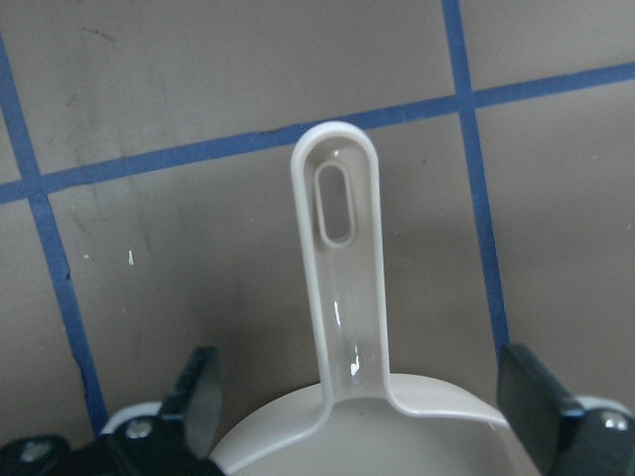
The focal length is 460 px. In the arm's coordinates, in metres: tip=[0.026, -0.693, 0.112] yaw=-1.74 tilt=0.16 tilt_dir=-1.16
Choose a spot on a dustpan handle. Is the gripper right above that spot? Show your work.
Dustpan handle: at (338, 258)
Where the gripper would land: (341, 316)
Gap right in the picture ≈ -0.002 m
Gap up in the picture ≈ 0.027 m
Picture right, in the arm's axes = (cos(yaw), sin(yaw)) = (cos(-1.74), sin(-1.74)) = (-0.168, -0.986)
Picture up, in the arm's axes = (-sin(yaw), cos(yaw)) = (0.986, -0.168)
Move = gap right × picture right + gap up × picture up = -0.002 × (-0.168, -0.986) + 0.027 × (0.986, -0.168) = (0.027, -0.003) m
Target = tip + move = (0.026, -0.693) + (0.027, -0.003) = (0.053, -0.696) m
Length of the move = √(0.027² + (-0.003)²) = 0.027 m
Lined up (within 0.02 m)? 0.027 ≥ 0.02, so no
